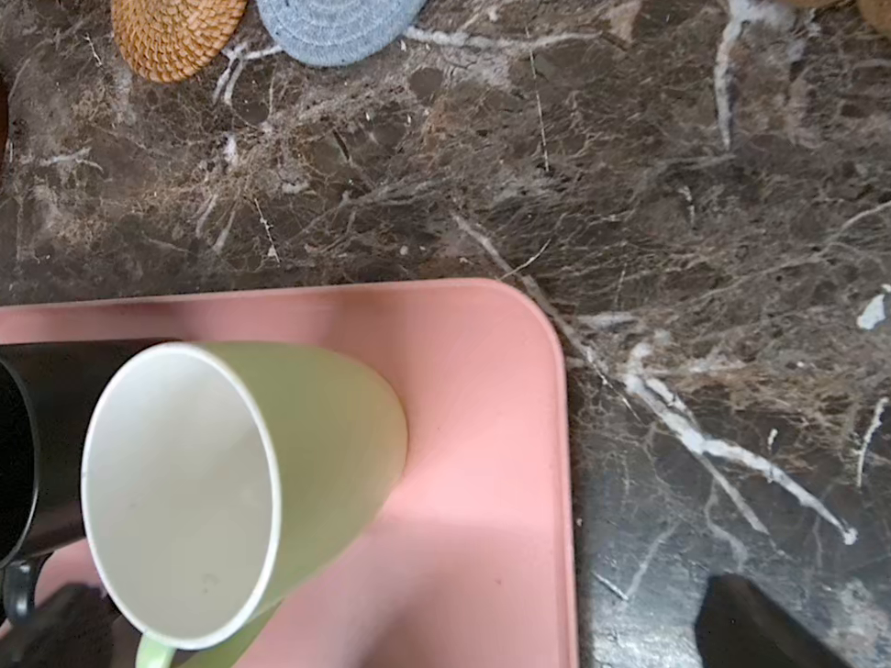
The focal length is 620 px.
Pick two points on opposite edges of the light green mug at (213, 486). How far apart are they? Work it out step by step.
Physical span ≈ 8.5 cm
Edges: (108, 384), (308, 578)
Apparent span = sqrt((308 - 108)^2 + (578 - 384)^2) = 279 px
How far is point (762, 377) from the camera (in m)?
0.21
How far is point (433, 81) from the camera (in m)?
0.27
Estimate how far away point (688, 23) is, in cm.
22.8
